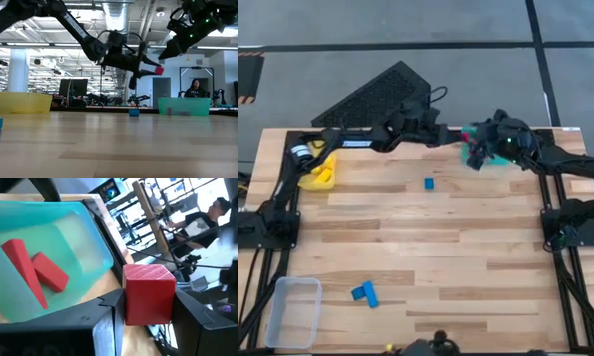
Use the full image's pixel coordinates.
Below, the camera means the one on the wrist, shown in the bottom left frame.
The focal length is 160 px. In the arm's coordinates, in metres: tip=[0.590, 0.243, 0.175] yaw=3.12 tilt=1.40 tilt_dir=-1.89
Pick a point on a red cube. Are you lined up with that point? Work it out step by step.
Red cube: at (149, 294)
Spot straight below the gripper: (2, 349)
Gap right in the image ≈ -0.012 m (measured in the arm's xy plane; from this camera angle, the point appears right of the landing spot)
Gap up in the image ≈ -0.011 m (measured in the arm's xy plane; from this camera angle, the point appears above the landing spot)
Image right, in the arm's axes = (cos(yaw), sin(yaw)) = (cos(3.12), sin(3.12)) = (-1.000, 0.022)
Image up, in the arm's axes = (-sin(yaw), cos(yaw)) = (-0.022, -1.000)
Move = gap right × image right + gap up × image up = -0.012 × (-1.000, 0.022) + (-0.011) × (-0.022, -1.000) = (0.012, 0.011) m
New position = tip + move = (0.590, 0.243) + (0.012, 0.011) = (0.602, 0.254) m
Length of the move = √(0.012² + 0.011²) = 0.016 m
Lined up (within 0.02 m)? 0.016 < 0.02, so yes
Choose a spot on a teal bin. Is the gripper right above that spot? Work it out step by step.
Teal bin: at (95, 237)
Spot straight below the gripper: (2, 349)
Gap right in the image ≈ 0.014 m
Gap up in the image ≈ 0.200 m
Image right, in the arm's axes = (cos(yaw), sin(yaw)) = (cos(3.12), sin(3.12)) = (-1.000, 0.022)
Image up, in the arm's axes = (-sin(yaw), cos(yaw)) = (-0.022, -1.000)
Move = gap right × image right + gap up × image up = 0.014 × (-1.000, 0.022) + 0.200 × (-0.022, -1.000) = (-0.018, -0.200) m
New position = tip + move = (0.590, 0.243) + (-0.018, -0.200) = (0.572, 0.043) m
Length of the move = √((-0.018)² + (-0.200)²) = 0.201 m
Lined up (within 0.02 m)? 0.201 ≥ 0.02, so no
